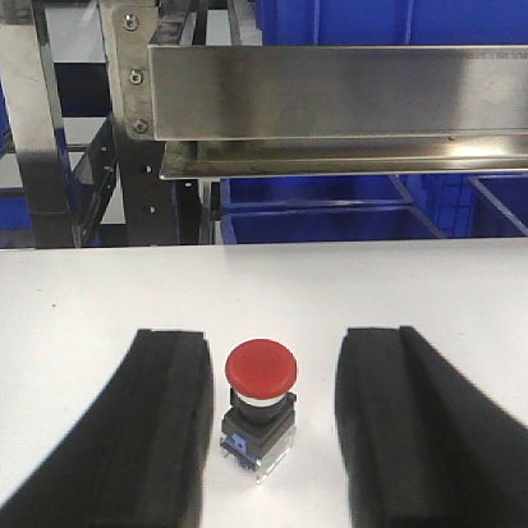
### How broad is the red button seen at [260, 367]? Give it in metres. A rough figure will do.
0.04 metres.

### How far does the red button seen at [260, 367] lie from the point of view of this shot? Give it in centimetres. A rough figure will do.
33 centimetres.

